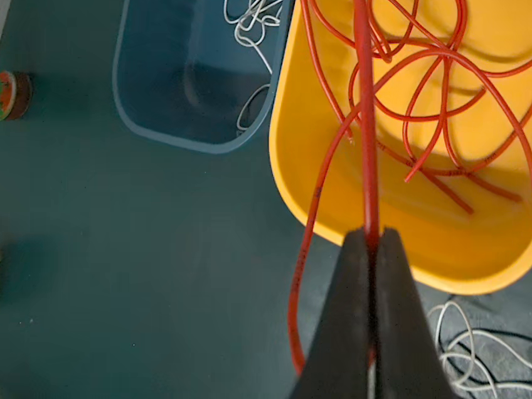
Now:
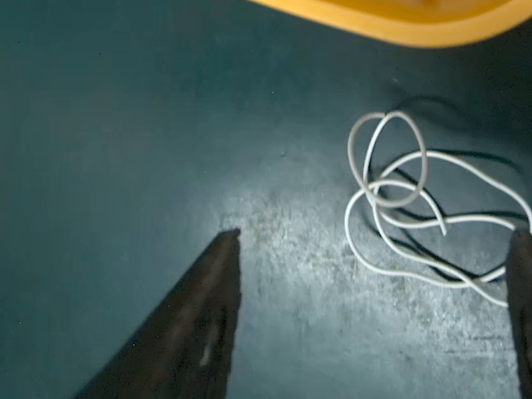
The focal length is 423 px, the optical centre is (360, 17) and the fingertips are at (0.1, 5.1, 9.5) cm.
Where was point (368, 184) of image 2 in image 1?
[441, 354]
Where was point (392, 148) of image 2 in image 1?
[453, 327]
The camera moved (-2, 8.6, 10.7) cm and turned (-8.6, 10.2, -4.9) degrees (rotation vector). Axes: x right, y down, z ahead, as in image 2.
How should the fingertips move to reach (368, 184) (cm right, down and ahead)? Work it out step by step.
In image 1: (441, 354)
Lens distortion: small, but non-square pixels can throw off triangulation
Depth ~ 18.3 cm
Right of the camera ~ 0.3 cm
Down from the camera ~ 6.7 cm
From the fingertips = (right, down, depth) - fingertips = (0.3, 6.7, 18.3) - (0.1, 5.1, 9.5) = (0.2, 1.6, 8.8) cm
Between the fingers? no
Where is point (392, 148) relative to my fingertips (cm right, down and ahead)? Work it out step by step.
In image 1: (453, 327)
Lens distortion: small, but non-square pixels can throw off triangulation
Depth ~ 18.4 cm
Right of the camera ~ 1.4 cm
Down from the camera ~ 5.3 cm
From the fingertips = (right, down, depth) - fingertips = (1.4, 5.3, 18.4) - (0.1, 5.1, 9.5) = (1.3, 0.2, 8.9) cm
Between the fingers? no
